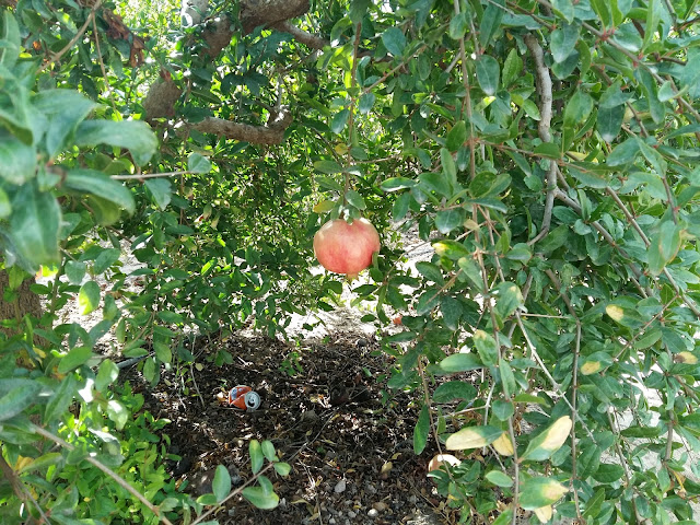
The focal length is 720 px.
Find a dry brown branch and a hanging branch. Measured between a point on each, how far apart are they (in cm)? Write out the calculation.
Dry brown branch: at (248, 129), depth ≈ 142.4 cm
Hanging branch: at (544, 125), depth ≈ 78.0 cm
Gap across the image ≈ 42.3 cm
Depth gap = 142.4 − 78.0 = 64.4 cm
Distance = √(gap across the image² + depth gap²) = √(42.3² + 64.4²) = 77.0 cm
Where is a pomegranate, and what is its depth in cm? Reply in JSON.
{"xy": [346, 245], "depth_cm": 91.6}
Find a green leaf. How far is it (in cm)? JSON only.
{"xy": [119, 137], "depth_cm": 46.2}
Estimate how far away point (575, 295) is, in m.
0.811
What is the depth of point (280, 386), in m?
1.941
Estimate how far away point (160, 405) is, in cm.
182.6
